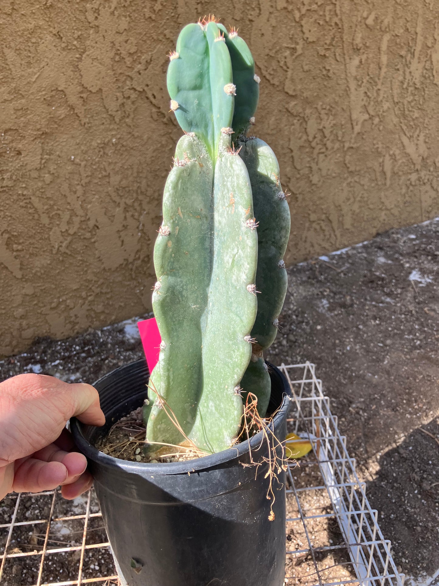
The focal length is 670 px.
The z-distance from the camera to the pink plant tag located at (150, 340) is 61 cm.
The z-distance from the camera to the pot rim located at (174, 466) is 51 cm.
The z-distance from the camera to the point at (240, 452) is 52 cm.
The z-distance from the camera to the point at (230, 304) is 53 cm.
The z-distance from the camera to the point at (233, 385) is 53 cm.
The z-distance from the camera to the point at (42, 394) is 51 cm.
